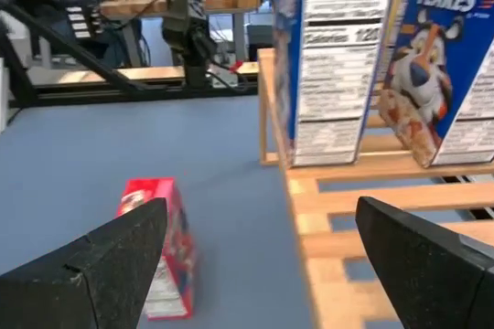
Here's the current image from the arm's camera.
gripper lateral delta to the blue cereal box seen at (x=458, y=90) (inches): right 4
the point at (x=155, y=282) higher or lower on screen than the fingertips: lower
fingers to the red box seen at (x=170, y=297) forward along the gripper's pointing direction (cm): 10
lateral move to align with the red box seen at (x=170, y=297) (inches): left 3
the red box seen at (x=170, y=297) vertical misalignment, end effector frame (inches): down 5
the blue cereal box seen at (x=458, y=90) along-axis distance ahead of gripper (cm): 6
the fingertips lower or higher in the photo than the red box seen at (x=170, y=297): higher
